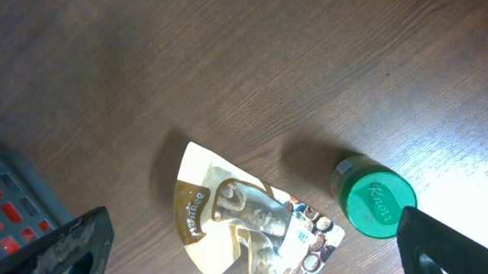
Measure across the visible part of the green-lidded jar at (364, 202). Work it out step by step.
Actual size ≈ 6.2 cm
Opposite edges: (351, 222), (389, 168)
Size in pixels = √((389 - 351)² + (222 - 168)²) = 66 px
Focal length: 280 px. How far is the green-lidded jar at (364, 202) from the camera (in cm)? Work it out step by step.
Distance from the camera = focal length × actual size / size in pixels = 280 × 6.2 / 66 = 26.3 cm
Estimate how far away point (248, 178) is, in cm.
34.3
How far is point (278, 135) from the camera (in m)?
0.341
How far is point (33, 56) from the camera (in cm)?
36.0
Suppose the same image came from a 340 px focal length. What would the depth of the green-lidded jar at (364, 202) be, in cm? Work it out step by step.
Distance from the camera = focal length × actual size / size in pixels = 340 × 6.2 / 66 = 31.9 cm
